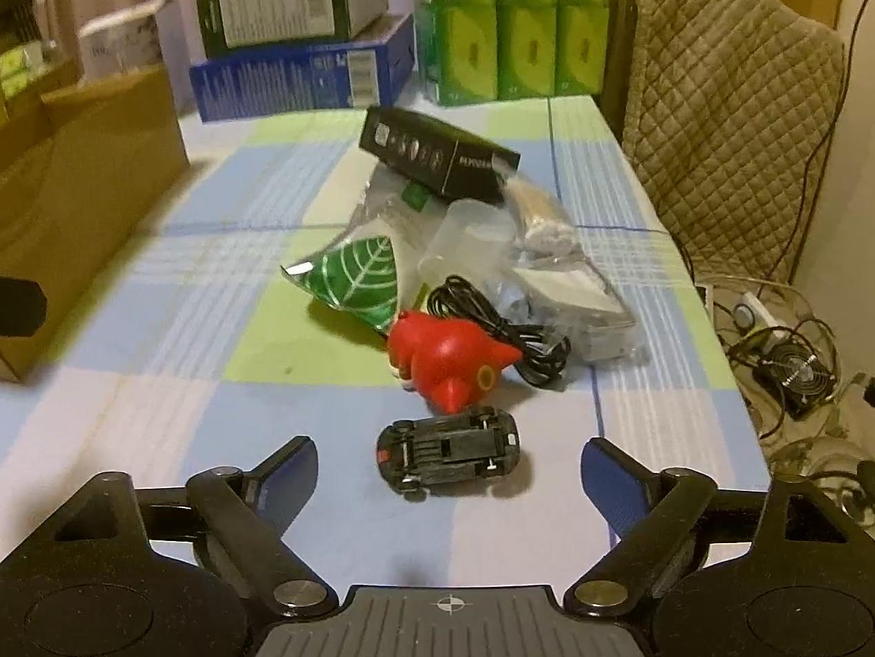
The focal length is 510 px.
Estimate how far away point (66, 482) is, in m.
0.231
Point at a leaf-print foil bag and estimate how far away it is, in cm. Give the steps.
Pixel: (365, 273)
Edges: (348, 224), (419, 292)
Apparent span = √((419 - 348)² + (292 - 224)²) = 98 px
Actual span ≈ 6.7 cm
Distance from the camera = focal length · actual span / apparent span = 510 · 6.7 / 98 = 34.9 cm
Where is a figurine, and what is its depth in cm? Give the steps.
Pixel: (452, 363)
Edges: (417, 390), (472, 321)
Apparent span = √((472 - 417)² + (390 - 321)²) = 88 px
Actual span ≈ 4.5 cm
Distance from the camera = focal length · actual span / apparent span = 510 · 4.5 / 88 = 26.1 cm
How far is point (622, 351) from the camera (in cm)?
29.3
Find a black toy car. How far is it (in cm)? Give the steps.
Pixel: (472, 443)
Edges: (377, 460), (518, 436)
Apparent span = √((518 - 377)² + (460 - 436)²) = 143 px
Actual span ≈ 6.8 cm
Distance from the camera = focal length · actual span / apparent span = 510 · 6.8 / 143 = 24.3 cm
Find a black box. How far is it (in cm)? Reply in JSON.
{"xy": [426, 150], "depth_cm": 39.6}
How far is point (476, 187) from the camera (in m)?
0.404
